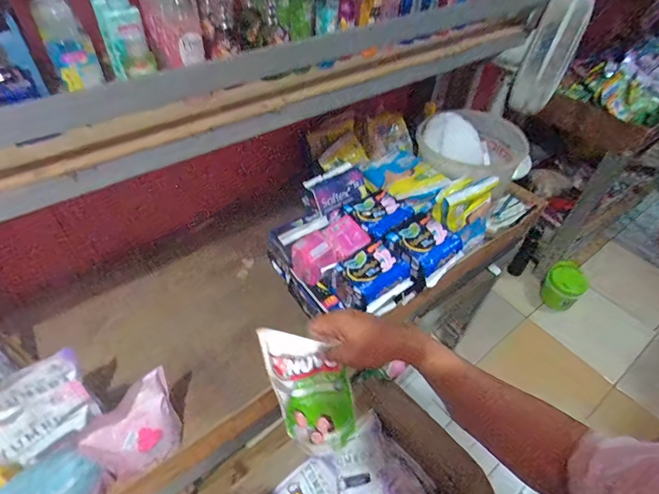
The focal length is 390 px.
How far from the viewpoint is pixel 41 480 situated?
0.49 metres

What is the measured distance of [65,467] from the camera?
1.638 ft

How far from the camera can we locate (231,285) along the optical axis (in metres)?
0.87

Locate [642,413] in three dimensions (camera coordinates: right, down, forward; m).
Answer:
(1.284, 0.683, 1.603)

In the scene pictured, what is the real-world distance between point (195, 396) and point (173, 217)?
37.9 cm

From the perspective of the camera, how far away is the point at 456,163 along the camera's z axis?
2.969 feet

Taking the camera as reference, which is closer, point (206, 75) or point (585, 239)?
point (206, 75)

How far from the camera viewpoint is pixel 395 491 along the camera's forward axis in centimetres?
78.0

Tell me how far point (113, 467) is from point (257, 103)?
0.57 metres

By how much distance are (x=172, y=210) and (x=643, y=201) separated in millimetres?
2340

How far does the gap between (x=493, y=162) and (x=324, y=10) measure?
63.3 cm

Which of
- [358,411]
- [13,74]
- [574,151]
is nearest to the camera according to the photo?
[13,74]

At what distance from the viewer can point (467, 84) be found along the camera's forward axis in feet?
3.16

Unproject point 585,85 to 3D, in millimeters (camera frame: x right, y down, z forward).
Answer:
(966, -610, 1477)

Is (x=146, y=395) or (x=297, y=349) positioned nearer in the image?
(x=297, y=349)

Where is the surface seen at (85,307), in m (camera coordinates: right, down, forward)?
(-0.495, 0.123, 0.792)

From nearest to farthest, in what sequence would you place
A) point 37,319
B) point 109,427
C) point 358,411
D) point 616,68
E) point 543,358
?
1. point 109,427
2. point 37,319
3. point 358,411
4. point 616,68
5. point 543,358

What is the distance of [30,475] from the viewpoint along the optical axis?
486 mm

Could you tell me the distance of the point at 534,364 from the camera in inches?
72.13

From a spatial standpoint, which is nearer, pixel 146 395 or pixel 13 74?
pixel 13 74

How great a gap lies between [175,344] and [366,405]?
43.2 centimetres

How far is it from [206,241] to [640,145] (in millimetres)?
1832

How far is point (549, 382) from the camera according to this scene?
180.6 cm
